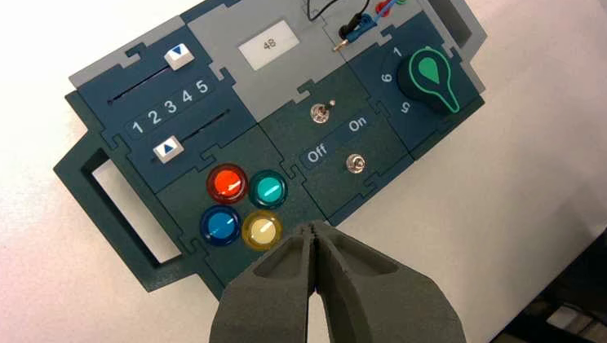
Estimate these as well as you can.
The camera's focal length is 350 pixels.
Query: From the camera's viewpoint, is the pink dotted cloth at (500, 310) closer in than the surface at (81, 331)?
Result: I don't see the pink dotted cloth anywhere in the frame.
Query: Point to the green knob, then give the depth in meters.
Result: (428, 77), 0.316 meters
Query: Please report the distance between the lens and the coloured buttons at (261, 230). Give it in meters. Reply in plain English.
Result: I'd estimate 0.279 meters.
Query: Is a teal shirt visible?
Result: no
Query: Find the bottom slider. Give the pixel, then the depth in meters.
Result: (167, 148), 0.264 meters
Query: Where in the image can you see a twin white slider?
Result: (179, 55)
